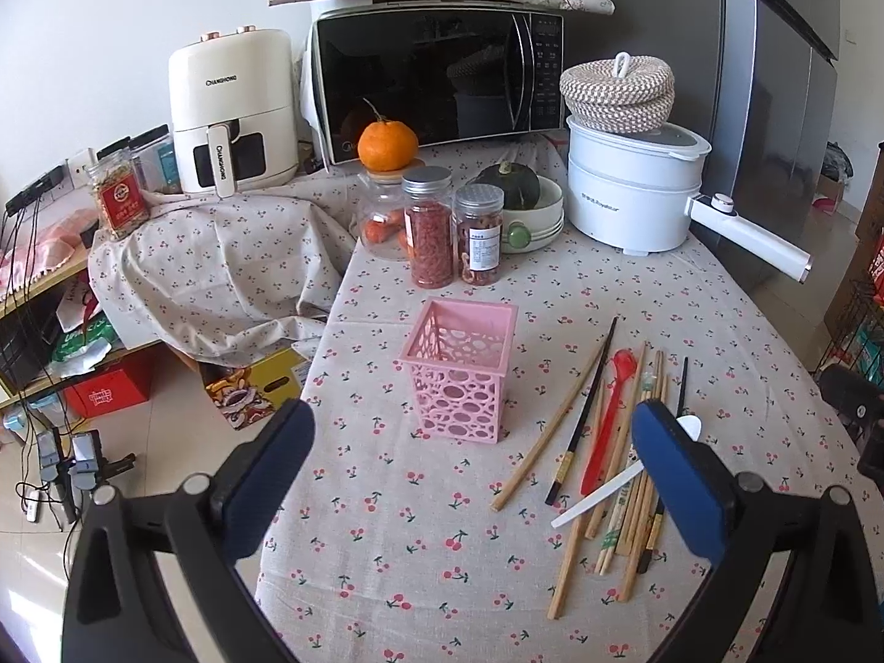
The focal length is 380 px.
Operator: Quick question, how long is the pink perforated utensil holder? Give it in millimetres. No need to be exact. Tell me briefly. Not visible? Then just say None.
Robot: Roughly 123 mm at its longest.
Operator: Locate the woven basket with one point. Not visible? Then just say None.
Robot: 618,90
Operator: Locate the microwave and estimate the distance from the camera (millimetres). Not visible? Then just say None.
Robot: 425,80, 543 mm
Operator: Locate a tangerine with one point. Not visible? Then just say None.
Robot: 387,145
